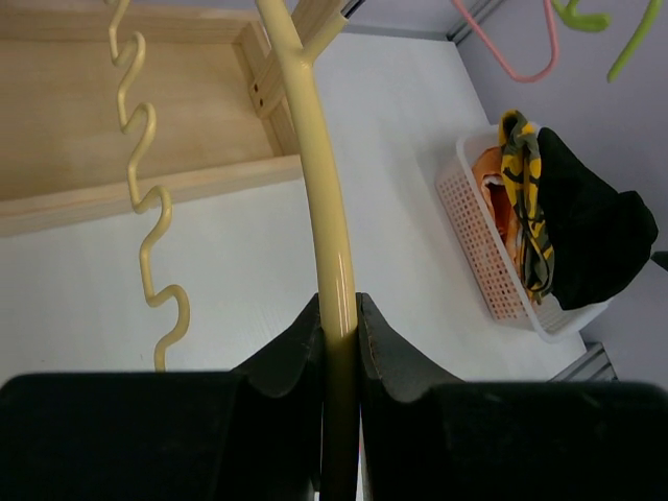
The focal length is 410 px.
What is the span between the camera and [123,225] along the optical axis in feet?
1.496

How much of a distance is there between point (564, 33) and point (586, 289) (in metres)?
0.480

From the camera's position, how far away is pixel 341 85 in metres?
0.685

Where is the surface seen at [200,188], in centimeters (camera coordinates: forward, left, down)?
(47.8, 16.3, -7.4)

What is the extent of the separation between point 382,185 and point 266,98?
0.225 metres

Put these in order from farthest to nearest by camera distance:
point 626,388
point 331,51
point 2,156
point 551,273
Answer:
point 331,51, point 551,273, point 2,156, point 626,388

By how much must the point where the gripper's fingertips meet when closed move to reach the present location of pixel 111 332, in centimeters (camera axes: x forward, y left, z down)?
(27.2, 23.9, 6.5)

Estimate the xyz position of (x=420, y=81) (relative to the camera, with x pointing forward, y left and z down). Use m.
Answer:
(0.789, -0.157, -0.329)

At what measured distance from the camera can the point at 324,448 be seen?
10.3 centimetres

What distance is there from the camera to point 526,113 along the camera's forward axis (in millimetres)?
837

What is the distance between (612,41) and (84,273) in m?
0.872

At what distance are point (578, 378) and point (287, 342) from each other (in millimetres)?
841

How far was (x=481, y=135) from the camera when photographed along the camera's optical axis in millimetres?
660

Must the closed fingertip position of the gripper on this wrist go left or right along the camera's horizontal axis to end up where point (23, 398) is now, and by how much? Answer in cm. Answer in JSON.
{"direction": "left", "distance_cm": 2.7}

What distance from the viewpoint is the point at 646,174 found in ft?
2.294

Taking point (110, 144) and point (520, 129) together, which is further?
point (520, 129)

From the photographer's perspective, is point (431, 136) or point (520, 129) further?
point (431, 136)

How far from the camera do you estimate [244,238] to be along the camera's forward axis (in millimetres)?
521

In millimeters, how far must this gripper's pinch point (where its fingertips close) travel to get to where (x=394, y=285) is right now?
473

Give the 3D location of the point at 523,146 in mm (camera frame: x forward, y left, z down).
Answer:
(542, -246, -140)

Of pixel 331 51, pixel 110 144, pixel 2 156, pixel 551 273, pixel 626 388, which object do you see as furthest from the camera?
pixel 331 51

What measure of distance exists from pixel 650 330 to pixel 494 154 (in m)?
0.463

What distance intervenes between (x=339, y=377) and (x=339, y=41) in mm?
729

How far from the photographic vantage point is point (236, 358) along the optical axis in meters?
0.474

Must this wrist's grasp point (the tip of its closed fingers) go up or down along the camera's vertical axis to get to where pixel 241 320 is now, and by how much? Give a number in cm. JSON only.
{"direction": "down", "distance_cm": 6.5}

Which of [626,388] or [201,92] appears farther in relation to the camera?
[201,92]

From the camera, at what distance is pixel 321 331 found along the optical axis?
0.109m
